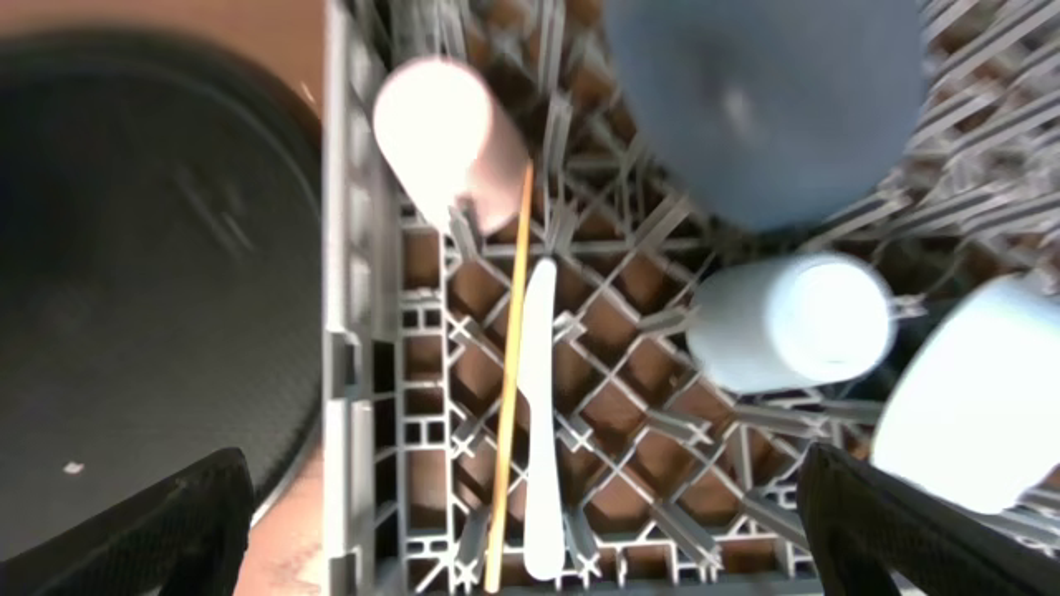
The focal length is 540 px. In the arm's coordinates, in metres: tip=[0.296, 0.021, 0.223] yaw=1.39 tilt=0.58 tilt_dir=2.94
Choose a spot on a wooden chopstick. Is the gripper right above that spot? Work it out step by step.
Wooden chopstick: at (505, 424)
Where the gripper would land: (519, 413)
Error right in the picture: about -0.008 m
Error up in the picture: about -0.003 m
Picture right, in the arm's axes = (cos(yaw), sin(yaw)) = (cos(1.39), sin(1.39)) = (0.180, 0.984)
Picture up, in the arm's axes = (-sin(yaw), cos(yaw)) = (-0.984, 0.180)
Move = error right * picture right + error up * picture up = -0.008 * (0.180, 0.984) + (-0.003) * (-0.984, 0.180) = (0.002, -0.008) m
New position = tip + move = (0.296, 0.021) + (0.002, -0.008) = (0.298, 0.013) m
Length of the move = sqrt(0.002^2 + (-0.008)^2) = 0.008 m
Lined up (within 0.02 m)? 0.008 < 0.02, so yes
